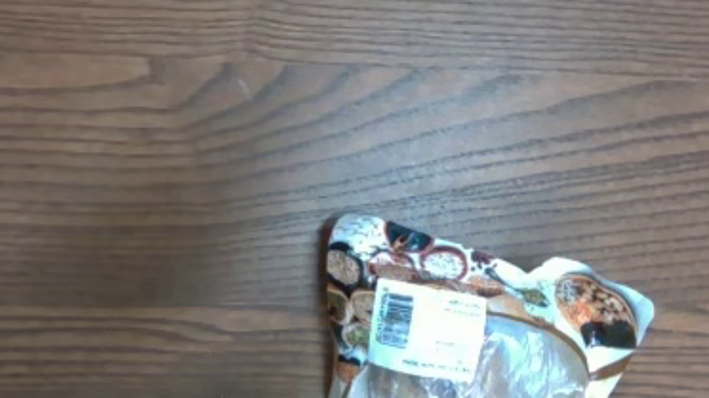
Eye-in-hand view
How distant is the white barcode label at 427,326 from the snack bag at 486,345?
Around 2.7 centimeters
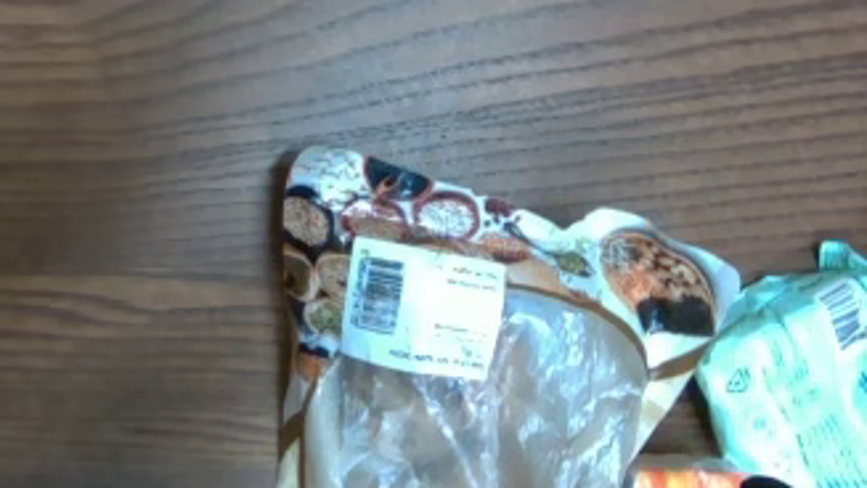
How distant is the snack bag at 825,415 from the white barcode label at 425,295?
Around 16.6 centimeters
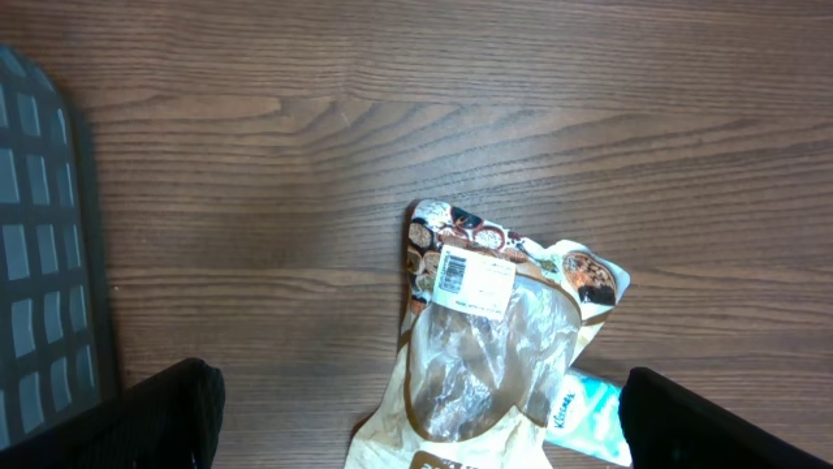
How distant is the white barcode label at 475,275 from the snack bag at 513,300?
Around 2.9 centimeters
